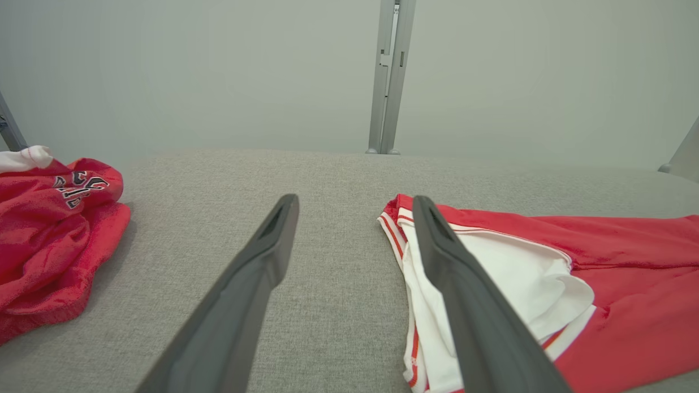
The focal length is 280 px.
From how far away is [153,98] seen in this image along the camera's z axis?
70.0 cm

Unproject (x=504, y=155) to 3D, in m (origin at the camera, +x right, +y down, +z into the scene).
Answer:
(0.471, -0.126, 0.835)

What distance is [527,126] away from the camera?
2.586 feet

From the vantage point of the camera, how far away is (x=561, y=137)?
2.659ft

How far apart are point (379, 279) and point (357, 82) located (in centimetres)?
58.9

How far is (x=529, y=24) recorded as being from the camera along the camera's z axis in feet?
2.102

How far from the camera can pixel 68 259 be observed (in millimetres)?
207

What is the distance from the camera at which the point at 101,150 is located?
77.1cm

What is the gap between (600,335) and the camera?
7.85 inches

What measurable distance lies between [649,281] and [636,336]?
8.5 centimetres

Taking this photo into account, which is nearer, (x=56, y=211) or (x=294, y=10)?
(x=56, y=211)

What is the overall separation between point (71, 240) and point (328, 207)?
232 mm

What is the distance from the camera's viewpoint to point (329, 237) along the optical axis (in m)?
0.284

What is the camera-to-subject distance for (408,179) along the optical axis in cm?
39.2

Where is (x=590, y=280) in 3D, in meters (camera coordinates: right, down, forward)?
(0.218, 0.076, 0.246)

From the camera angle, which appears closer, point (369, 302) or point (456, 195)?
point (369, 302)

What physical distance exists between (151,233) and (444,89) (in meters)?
0.714

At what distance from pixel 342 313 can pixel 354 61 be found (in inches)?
24.78

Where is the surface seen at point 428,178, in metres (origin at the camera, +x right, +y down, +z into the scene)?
(0.115, -0.027, 0.399)

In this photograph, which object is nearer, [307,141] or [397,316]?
[397,316]

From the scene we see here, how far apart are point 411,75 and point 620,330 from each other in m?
0.651

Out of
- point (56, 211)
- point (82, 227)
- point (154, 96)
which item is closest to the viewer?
point (56, 211)

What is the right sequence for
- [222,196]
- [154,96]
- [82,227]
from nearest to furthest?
[82,227] < [222,196] < [154,96]
